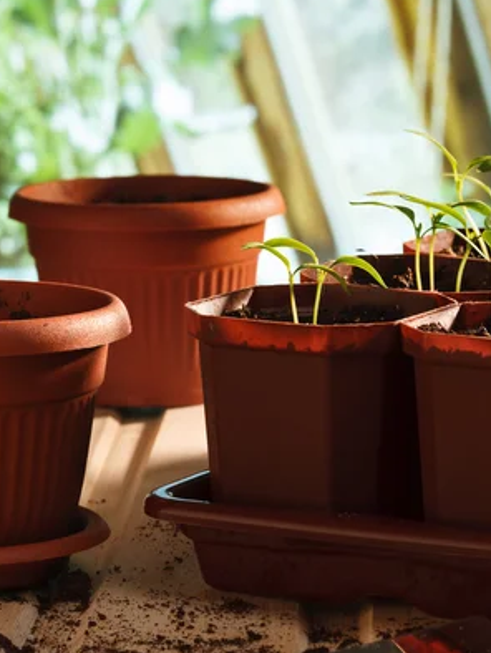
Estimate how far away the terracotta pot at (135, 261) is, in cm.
132.6
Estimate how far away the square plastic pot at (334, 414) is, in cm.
103.0
